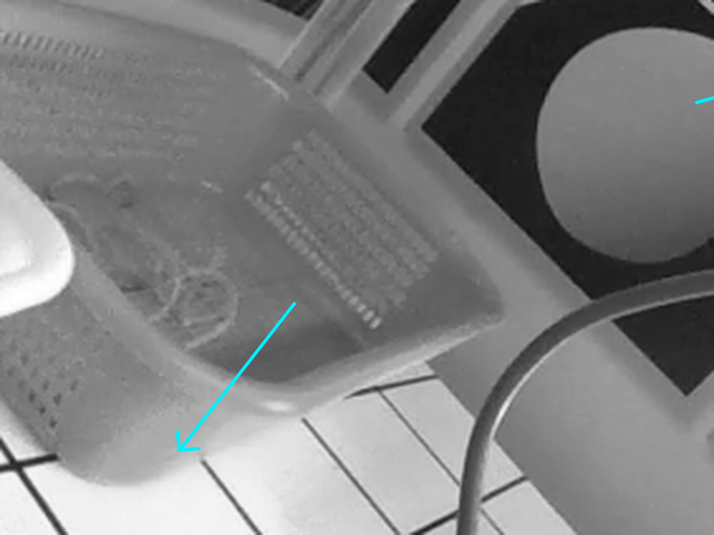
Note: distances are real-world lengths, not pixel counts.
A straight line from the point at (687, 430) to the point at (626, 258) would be fourteen centimetres long.
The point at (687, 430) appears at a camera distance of seventy-two centimetres.
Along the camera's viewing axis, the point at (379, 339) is sixty-nine centimetres out.
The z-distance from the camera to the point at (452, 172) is eighty-two centimetres.
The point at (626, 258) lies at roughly seventy-five centimetres from the camera.
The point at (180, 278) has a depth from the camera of fifty-eight centimetres.
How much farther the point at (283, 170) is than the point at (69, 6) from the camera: nineteen centimetres.
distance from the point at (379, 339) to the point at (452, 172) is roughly twenty centimetres
